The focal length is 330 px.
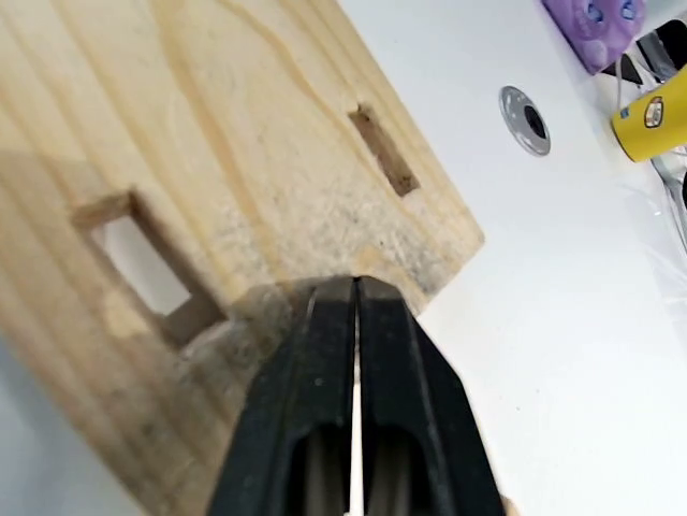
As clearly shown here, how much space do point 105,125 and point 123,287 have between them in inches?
1.69

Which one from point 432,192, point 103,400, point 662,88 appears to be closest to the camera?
point 103,400

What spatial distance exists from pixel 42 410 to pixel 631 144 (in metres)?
0.528

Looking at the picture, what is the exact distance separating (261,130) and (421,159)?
0.217 ft

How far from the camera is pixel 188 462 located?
7.3 cm

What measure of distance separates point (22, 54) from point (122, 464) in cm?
10.0

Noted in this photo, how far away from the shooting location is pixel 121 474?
0.068m

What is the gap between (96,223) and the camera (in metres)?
0.080

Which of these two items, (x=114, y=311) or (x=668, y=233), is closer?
(x=114, y=311)

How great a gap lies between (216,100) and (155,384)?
82mm

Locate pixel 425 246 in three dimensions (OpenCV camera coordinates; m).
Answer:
(0.030, -0.011, 0.125)

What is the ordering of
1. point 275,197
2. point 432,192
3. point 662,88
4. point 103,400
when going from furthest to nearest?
point 662,88, point 432,192, point 275,197, point 103,400

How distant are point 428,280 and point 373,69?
0.296 ft

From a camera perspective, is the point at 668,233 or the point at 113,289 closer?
the point at 113,289

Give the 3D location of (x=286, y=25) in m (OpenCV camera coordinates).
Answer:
(-0.023, -0.090, 0.118)

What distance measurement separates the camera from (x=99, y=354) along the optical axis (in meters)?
0.071

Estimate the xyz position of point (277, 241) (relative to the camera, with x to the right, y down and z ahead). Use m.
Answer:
(-0.021, -0.010, 0.098)

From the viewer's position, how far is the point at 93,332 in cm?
7.1

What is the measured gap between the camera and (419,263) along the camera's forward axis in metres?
0.122

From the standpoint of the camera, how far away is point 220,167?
0.095 meters

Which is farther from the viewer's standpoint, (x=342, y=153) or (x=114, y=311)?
(x=342, y=153)

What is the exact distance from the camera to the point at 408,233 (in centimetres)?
12.3

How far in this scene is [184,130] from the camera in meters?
0.093
